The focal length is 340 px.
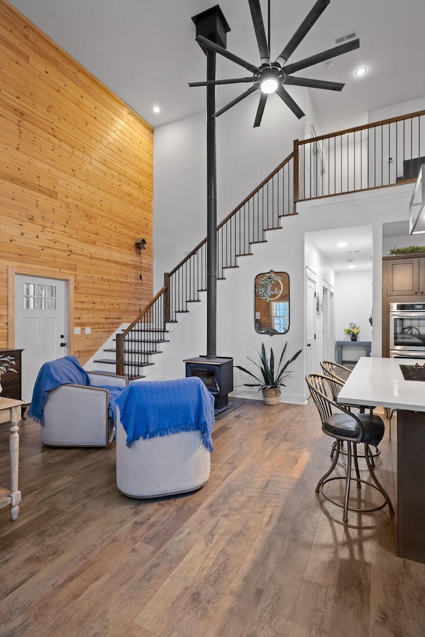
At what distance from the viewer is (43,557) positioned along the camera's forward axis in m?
1.88

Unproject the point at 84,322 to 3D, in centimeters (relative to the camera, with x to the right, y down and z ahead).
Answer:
(-229, 8, 612)

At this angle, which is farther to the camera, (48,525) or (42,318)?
(42,318)

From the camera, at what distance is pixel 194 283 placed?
729 centimetres

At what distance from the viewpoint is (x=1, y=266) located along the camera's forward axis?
4762mm

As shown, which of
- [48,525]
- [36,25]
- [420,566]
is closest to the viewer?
[420,566]

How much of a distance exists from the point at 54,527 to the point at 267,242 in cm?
477

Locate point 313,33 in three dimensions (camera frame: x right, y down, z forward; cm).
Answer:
(163, -463, 555)

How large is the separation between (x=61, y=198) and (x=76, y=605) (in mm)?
5582

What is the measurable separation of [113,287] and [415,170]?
18.4 feet

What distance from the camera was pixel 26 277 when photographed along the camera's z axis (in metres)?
5.16

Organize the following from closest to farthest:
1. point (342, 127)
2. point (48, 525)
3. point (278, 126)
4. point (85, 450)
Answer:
point (48, 525), point (85, 450), point (278, 126), point (342, 127)

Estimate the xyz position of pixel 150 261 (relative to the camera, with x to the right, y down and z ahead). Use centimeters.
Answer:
(-145, -134, 795)

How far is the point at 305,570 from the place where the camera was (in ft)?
5.87

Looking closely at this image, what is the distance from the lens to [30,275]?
5.15m

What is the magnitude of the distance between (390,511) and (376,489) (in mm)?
304

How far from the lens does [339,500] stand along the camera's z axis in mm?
2465

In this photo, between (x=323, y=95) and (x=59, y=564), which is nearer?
(x=59, y=564)

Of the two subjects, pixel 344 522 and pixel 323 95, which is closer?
pixel 344 522

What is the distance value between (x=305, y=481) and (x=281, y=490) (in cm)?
27

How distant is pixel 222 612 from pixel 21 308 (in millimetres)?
4792

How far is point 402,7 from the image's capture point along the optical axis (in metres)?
5.11

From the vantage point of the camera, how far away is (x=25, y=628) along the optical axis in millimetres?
1451
